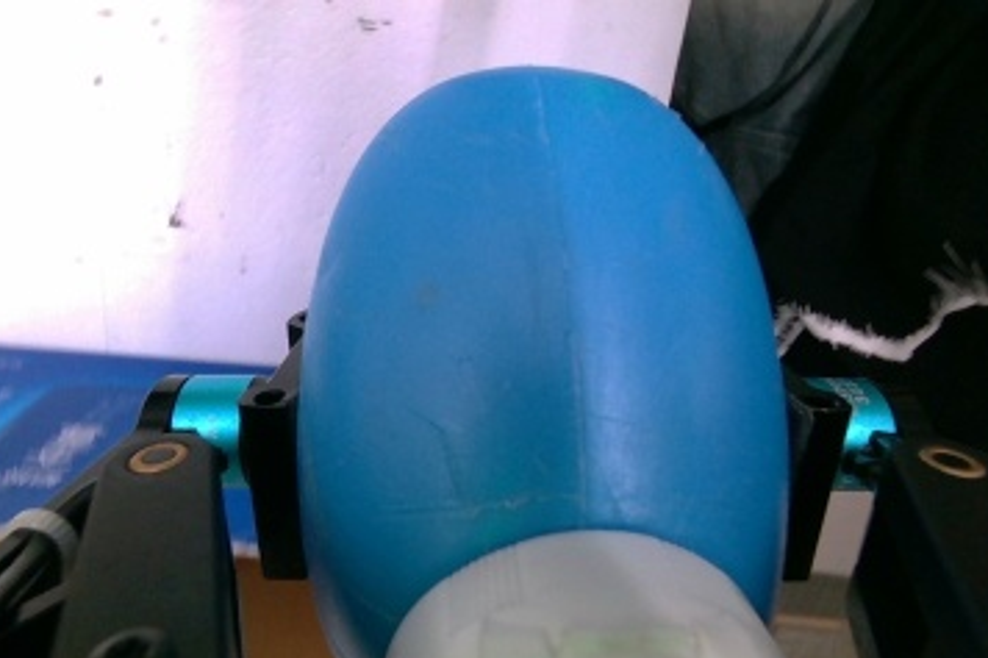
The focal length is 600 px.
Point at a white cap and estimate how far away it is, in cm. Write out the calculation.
Pixel: (600, 598)
Endpoints: (423, 598), (742, 598)
Span in pixels = 742 − 423 = 319 px
Actual span ≈ 3.0 cm
Depth = focal length × actual span / span in pixels = 600 × 3.0 / 319 = 5.6 cm
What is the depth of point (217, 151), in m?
0.316
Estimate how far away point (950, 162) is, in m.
0.361
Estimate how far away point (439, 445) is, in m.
0.066
